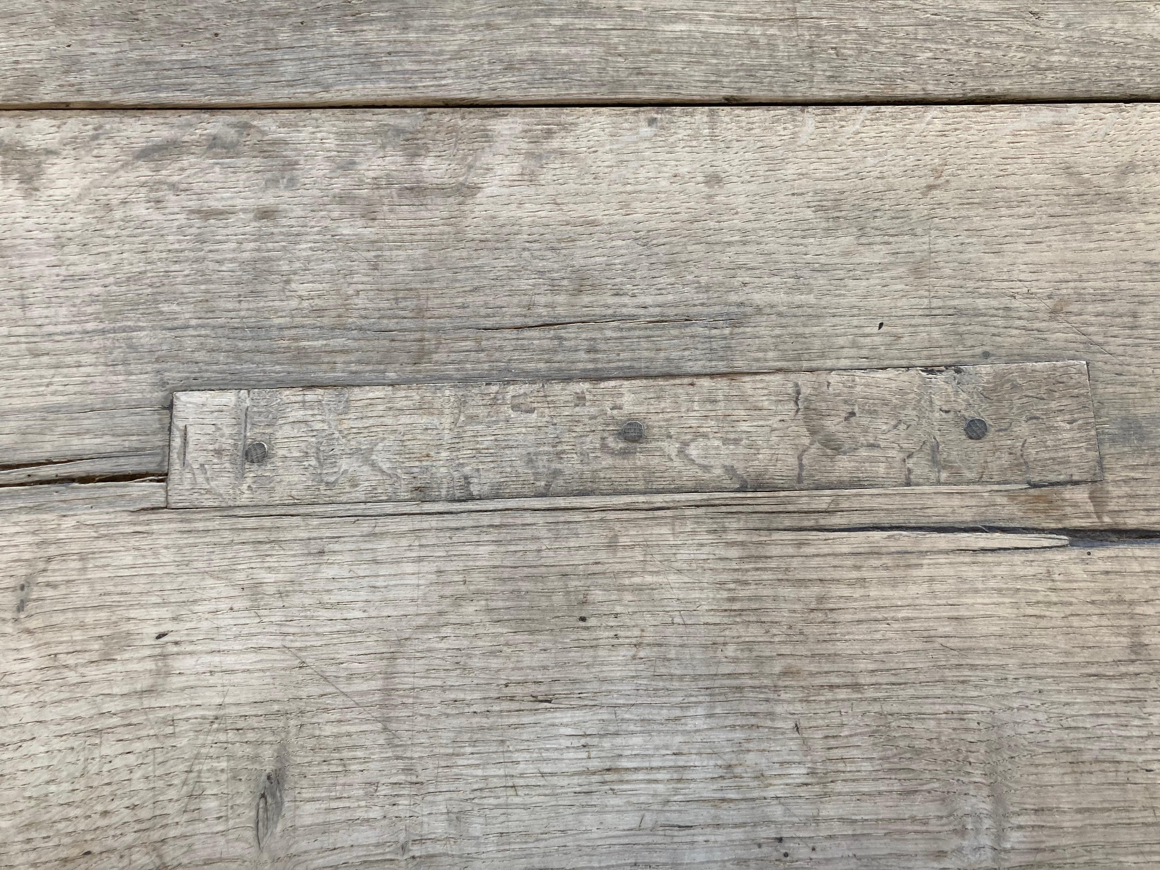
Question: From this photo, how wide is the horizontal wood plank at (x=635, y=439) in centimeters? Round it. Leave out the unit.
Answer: 4

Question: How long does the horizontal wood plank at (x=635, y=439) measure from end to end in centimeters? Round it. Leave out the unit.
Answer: 32

